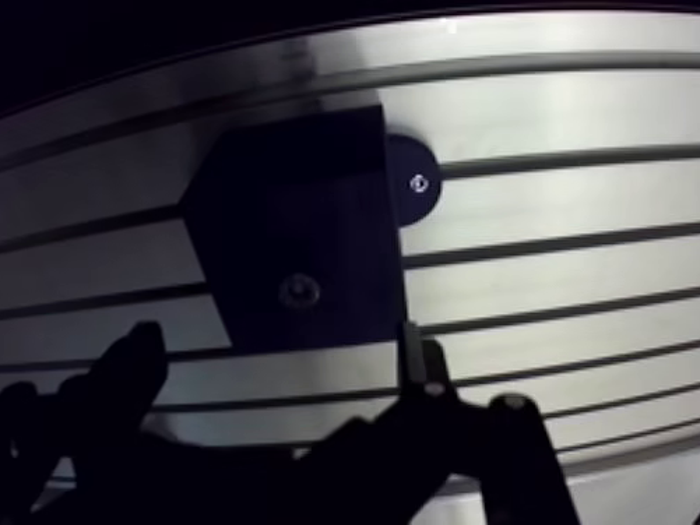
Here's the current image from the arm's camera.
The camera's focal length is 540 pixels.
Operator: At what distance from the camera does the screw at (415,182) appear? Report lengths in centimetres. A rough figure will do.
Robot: 24cm
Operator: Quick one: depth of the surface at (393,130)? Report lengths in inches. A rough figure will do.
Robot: 9in
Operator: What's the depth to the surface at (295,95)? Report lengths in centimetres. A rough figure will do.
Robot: 23cm
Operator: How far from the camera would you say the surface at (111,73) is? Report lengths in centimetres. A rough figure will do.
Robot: 23cm
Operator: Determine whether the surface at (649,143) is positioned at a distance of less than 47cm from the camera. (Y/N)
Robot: Y
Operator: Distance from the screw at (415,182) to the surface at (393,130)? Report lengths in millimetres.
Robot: 26mm
